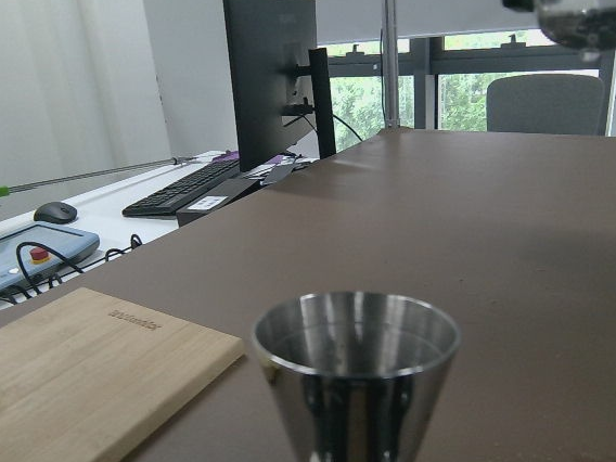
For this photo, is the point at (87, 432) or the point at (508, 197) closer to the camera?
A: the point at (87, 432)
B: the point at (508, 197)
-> A
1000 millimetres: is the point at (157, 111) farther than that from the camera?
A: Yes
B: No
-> A
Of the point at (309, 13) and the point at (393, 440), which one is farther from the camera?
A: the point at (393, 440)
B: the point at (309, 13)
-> B
